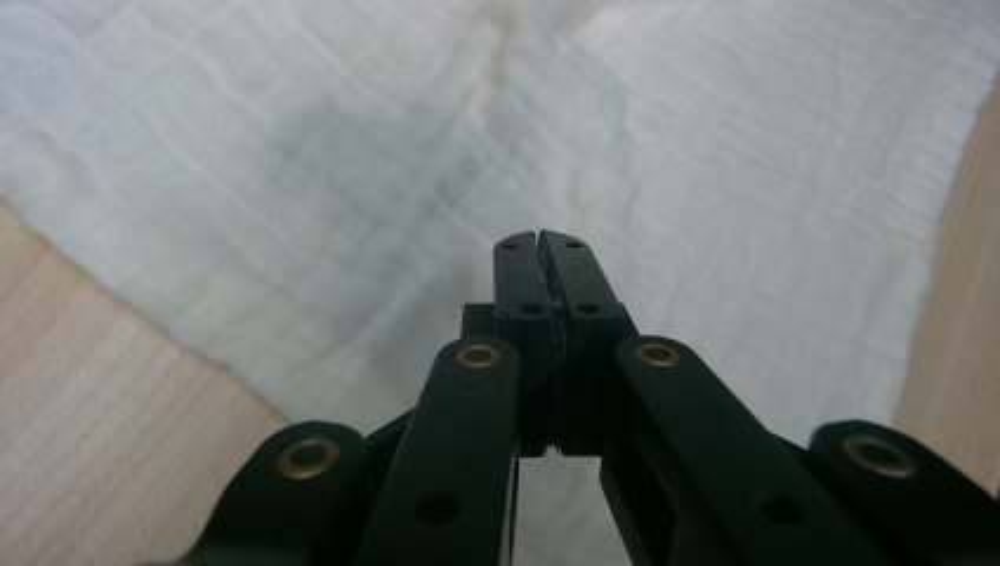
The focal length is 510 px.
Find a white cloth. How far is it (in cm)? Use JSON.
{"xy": [279, 159], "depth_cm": 12.4}
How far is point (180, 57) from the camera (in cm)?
12.7
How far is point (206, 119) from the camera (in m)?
0.124
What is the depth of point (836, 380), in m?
0.134
